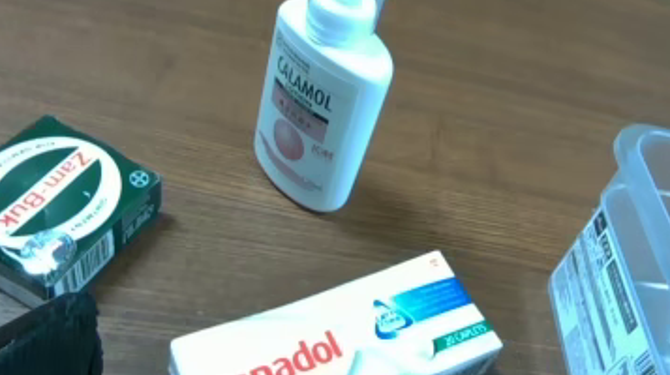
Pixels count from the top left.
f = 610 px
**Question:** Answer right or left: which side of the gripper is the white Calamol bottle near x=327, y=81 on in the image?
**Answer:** Left

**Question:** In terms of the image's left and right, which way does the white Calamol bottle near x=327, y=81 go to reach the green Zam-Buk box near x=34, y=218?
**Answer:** Left

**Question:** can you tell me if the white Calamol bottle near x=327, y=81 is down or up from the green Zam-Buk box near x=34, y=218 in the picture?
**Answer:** Up

